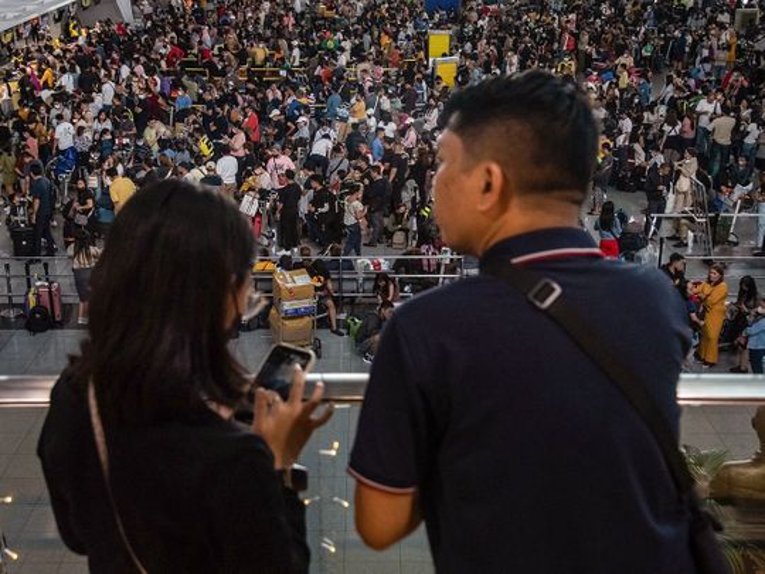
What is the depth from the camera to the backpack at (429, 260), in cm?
1169.5
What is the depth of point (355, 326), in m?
10.812
